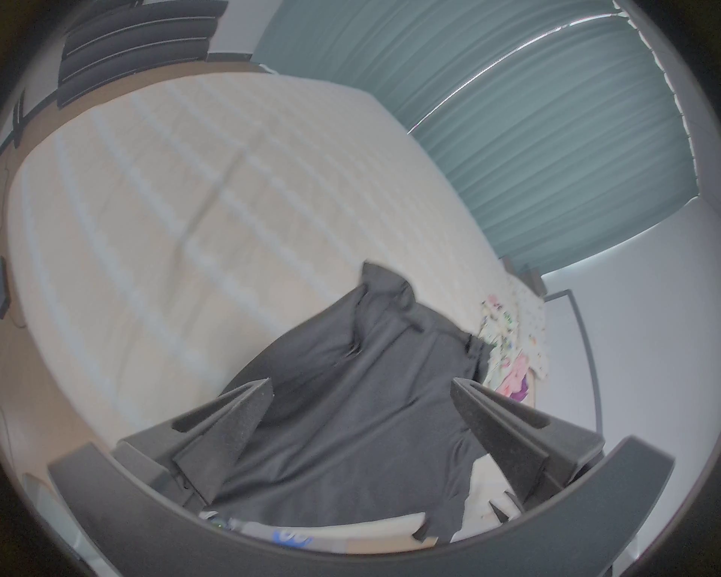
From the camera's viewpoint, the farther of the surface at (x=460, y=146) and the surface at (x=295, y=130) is the surface at (x=460, y=146).
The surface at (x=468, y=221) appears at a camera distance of 38.4 in.
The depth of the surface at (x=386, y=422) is 9.1 in.
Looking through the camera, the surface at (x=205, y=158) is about 7.4 in away.
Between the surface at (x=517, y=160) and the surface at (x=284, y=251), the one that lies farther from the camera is the surface at (x=517, y=160).
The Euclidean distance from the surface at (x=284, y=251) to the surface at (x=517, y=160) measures 65.1 in.
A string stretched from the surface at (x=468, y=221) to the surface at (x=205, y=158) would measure 45.4 in.
